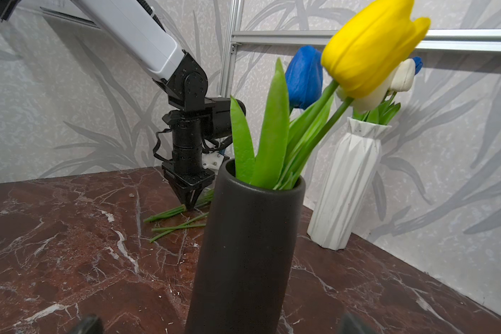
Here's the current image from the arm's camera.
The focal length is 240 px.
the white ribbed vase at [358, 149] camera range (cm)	42.6
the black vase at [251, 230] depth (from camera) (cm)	17.7
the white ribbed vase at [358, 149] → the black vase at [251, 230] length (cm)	34.8
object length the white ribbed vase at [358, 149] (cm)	23.7
